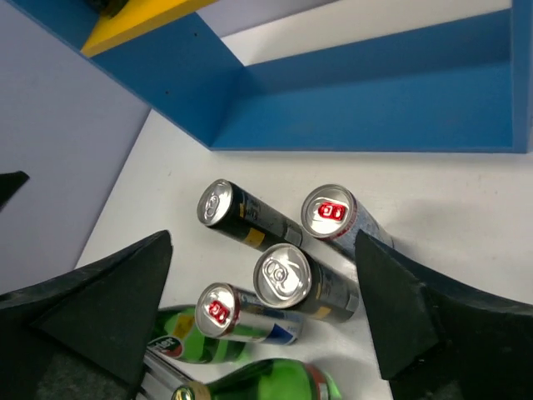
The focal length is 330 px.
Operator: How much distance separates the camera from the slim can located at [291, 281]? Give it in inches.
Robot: 10.4 inches.
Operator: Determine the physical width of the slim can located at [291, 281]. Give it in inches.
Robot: 1.8 inches.
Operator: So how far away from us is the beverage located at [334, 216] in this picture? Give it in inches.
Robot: 11.1 inches.
